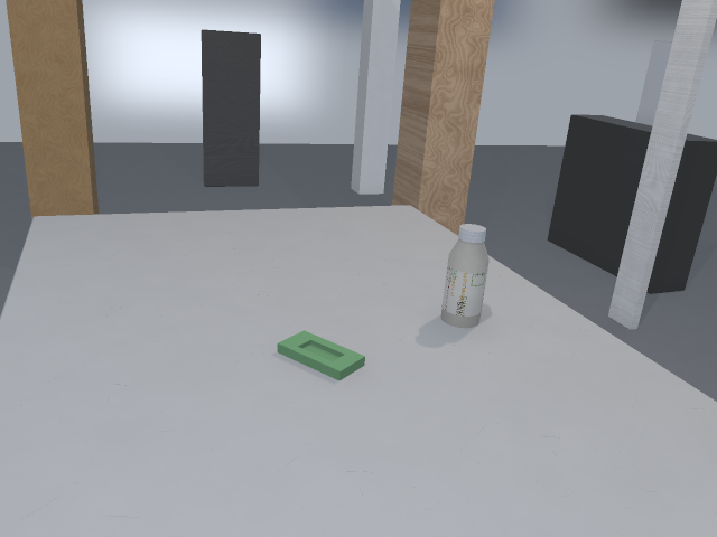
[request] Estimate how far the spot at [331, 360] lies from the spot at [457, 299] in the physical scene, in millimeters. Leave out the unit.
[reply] 179
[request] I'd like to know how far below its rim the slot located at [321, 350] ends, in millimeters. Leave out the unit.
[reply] 5
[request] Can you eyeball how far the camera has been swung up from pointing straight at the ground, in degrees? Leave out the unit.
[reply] 69
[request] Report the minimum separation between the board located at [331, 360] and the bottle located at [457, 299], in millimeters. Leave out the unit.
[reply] 147
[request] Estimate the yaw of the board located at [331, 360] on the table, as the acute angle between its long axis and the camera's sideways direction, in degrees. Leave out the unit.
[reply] 37
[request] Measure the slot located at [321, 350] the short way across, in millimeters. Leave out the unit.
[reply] 20
